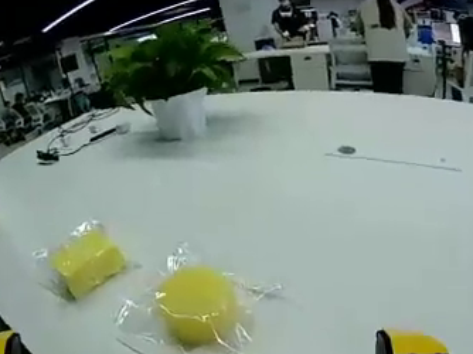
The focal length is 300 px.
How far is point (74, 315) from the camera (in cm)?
33.5
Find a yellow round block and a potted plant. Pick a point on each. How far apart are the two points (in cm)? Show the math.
Yellow round block: pixel (198, 302), depth ≈ 26.8 cm
Potted plant: pixel (170, 70), depth ≈ 67.2 cm
Difference in the image plane ≈ 42.6 cm
Depth difference = 67.2 - 26.8 = 40.4 cm
Straight-line distance = √(difference in the image plane² + depth difference²) = √(42.6² + 40.4²) = 58.7 cm
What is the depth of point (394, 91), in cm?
220.1
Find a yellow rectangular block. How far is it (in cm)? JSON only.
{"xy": [88, 259], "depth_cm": 36.2}
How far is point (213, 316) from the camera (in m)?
0.257
